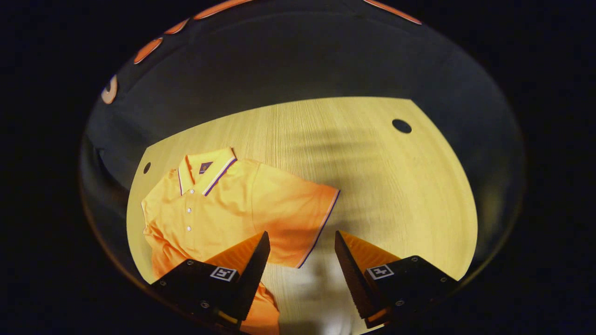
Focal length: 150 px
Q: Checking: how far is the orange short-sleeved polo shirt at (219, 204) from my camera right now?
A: Approximately 23.5 cm
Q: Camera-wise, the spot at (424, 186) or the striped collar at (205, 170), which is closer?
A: The spot at (424, 186)
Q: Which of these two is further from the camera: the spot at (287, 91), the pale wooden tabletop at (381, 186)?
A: The spot at (287, 91)
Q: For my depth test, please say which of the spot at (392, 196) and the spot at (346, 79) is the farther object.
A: The spot at (346, 79)
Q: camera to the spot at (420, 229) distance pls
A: Approximately 17.3 cm
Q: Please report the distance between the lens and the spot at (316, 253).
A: Approximately 18.6 cm
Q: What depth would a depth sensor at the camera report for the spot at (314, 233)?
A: Approximately 20.2 cm
